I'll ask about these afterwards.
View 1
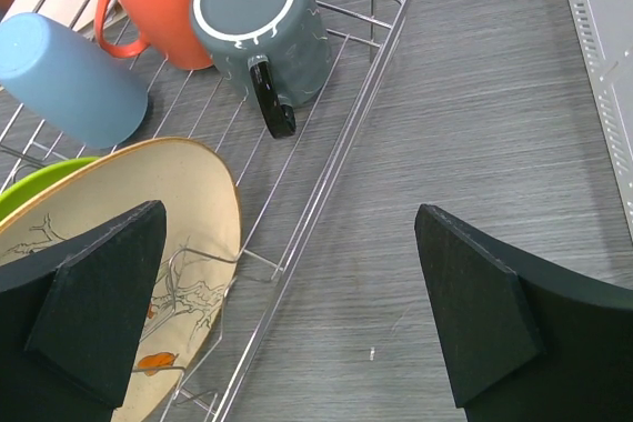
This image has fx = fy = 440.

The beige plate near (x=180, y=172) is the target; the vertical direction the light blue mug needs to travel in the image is down.
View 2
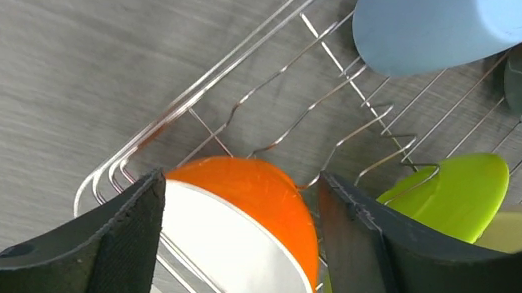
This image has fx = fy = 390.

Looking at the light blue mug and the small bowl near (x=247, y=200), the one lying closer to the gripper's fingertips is the small bowl.
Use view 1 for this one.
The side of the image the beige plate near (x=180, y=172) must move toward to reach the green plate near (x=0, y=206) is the left.
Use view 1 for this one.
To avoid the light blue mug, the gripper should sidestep right.
